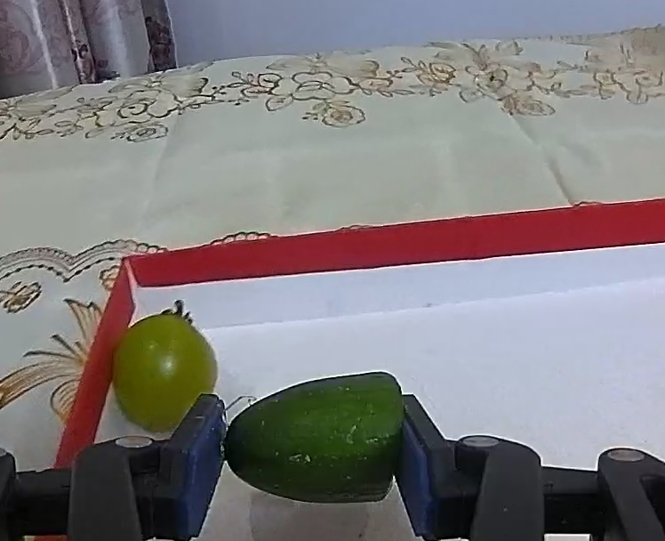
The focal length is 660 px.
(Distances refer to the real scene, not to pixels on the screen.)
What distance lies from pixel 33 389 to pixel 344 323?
120 mm

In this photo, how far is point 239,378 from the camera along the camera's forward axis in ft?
0.742

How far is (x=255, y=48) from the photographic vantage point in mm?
1164

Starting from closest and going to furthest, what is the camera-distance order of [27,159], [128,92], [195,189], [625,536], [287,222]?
[625,536] → [287,222] → [195,189] → [27,159] → [128,92]

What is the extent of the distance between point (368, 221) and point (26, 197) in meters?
0.192

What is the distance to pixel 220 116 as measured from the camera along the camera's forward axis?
40.1 centimetres

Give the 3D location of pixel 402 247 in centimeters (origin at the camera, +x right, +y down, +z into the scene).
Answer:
(2.5, -0.8, 24.1)

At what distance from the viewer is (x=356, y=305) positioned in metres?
0.246

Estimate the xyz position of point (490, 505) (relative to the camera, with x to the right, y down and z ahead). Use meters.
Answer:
(0.021, 0.031, 0.084)

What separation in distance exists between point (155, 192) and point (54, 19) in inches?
21.79

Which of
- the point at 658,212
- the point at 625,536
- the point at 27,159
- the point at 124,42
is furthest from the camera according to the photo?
the point at 124,42

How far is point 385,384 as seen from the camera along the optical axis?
0.143 meters

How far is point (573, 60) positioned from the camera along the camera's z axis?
0.461 meters

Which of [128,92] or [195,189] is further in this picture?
[128,92]

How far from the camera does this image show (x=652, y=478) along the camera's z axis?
0.089 metres

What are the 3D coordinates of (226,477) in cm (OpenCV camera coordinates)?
(-3.2, 6.2, 19.2)

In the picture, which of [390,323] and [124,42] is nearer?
[390,323]

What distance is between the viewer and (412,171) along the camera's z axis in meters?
0.337

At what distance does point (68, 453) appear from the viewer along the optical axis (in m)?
0.169

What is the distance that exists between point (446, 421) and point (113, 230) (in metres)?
0.190

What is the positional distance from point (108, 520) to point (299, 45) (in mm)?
1150

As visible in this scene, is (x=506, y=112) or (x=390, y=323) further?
(x=506, y=112)

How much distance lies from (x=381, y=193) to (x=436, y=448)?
8.76 inches
